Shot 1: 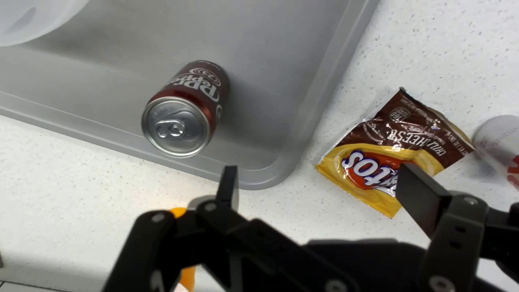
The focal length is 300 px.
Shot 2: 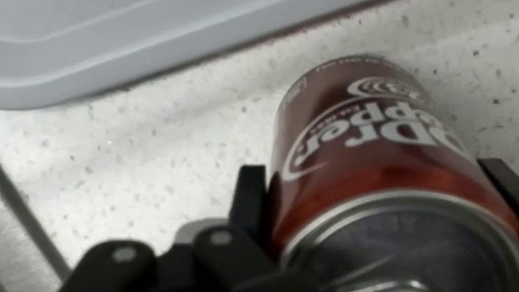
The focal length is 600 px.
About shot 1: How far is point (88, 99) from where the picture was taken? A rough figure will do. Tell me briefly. Around 13in.
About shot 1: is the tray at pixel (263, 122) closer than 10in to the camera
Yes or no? No.
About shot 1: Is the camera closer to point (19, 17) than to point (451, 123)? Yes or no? Yes.
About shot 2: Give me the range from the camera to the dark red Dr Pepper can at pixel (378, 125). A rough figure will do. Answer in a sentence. The dark red Dr Pepper can at pixel (378, 125) sits about 6in away.
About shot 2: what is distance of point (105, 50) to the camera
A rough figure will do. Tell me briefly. Approximately 8in.
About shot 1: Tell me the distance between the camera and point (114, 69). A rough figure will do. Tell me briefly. Looks like 13in.
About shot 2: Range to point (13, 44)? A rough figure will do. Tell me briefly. Roughly 8in from the viewpoint.
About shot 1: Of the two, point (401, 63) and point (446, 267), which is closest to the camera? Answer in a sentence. Point (446, 267) is nearer.
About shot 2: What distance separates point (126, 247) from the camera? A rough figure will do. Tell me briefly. Roughly 5in.
